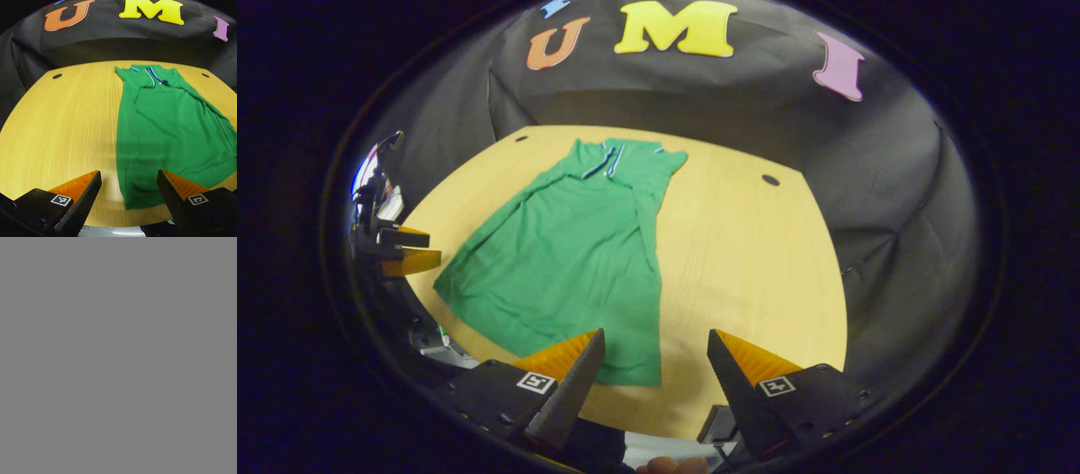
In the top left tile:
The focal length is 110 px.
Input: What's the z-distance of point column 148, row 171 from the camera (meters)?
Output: 0.148 meters
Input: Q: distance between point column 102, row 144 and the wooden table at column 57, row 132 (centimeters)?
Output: 11.3 centimeters
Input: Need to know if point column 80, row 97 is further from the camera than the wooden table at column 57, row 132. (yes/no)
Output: yes
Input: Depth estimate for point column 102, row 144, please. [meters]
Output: 0.191 meters
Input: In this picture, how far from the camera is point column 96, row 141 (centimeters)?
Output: 19.7 centimeters
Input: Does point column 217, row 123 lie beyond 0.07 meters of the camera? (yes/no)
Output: yes
